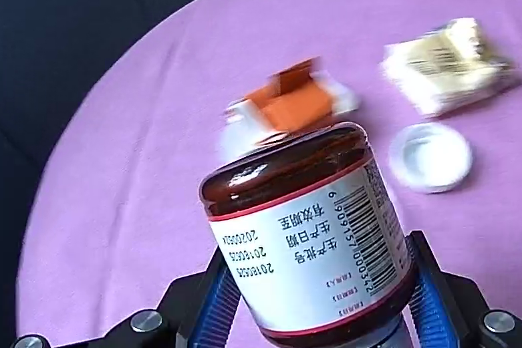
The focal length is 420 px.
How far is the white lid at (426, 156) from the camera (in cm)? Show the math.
Actual size ~ 4.8 cm
Edges: (390, 152), (471, 162)
Apparent size = sqrt((471 - 390)**2 + (162 - 152)**2) = 82 px
Distance from the camera = focal length * actual size / apparent size = 420 * 4.8 / 82 = 24.6 cm
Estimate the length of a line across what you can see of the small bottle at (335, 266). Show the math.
Actual size ~ 4.1 cm
Edges: (244, 301), (405, 240)
Apparent size = sqrt((405 - 244)**2 + (301 - 240)**2) = 172 px
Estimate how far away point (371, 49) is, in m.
0.285
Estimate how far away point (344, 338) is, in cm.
8.5
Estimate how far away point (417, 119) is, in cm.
25.2
